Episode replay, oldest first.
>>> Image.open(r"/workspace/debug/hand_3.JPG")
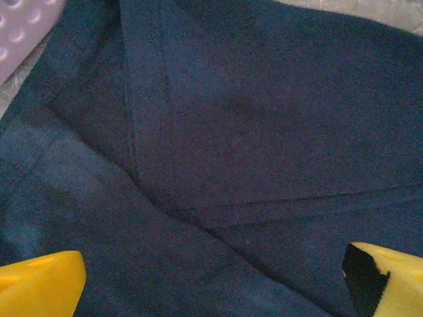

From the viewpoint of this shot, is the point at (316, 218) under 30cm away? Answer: Yep.
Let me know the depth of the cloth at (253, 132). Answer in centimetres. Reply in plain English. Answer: Maybe 17.5cm.
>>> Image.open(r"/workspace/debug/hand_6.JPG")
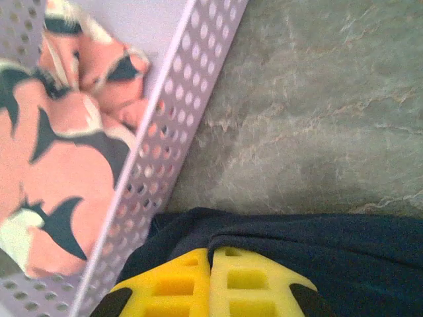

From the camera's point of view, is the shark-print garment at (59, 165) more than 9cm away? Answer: Yep.
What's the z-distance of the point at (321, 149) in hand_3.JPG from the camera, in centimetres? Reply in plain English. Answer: That's 17.6cm.
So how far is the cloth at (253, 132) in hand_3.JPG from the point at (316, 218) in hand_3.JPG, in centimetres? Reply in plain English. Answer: Just about 7.2cm.
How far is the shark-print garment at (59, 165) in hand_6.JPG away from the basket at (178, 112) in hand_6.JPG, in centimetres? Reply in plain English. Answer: ~9.9cm
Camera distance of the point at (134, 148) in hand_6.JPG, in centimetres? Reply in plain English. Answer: About 15.6cm.
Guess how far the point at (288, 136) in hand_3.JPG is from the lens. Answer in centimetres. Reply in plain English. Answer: Roughly 17.6cm.
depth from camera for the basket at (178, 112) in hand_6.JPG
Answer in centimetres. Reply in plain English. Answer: I'd say 18.4cm.
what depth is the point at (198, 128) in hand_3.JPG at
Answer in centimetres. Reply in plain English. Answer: I'd estimate 17.4cm.
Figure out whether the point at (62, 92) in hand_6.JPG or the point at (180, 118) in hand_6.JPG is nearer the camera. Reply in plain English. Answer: That would be the point at (180, 118) in hand_6.JPG.
